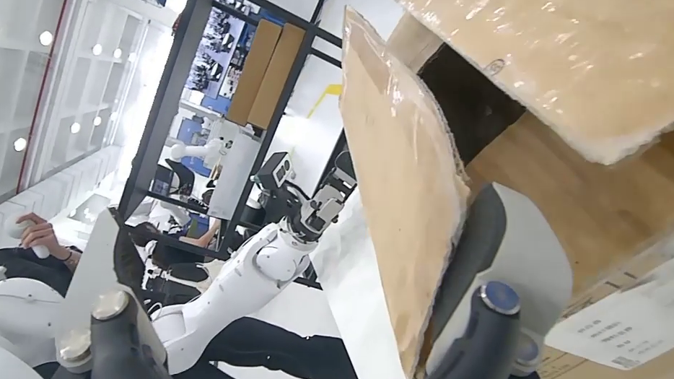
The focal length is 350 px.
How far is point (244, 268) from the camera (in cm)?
64.4
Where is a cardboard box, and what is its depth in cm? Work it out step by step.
Position in the image: (267, 35)
Edge pixels: (234, 122), (272, 22)
Size in the image = √((272 - 234)² + (122 - 22)²) = 107 px
True size ≈ 29.2 cm
Depth = focal length × true size / size in the image = 350 × 29.2 / 107 = 95.5 cm
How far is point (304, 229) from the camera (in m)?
0.57
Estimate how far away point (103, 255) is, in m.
0.10
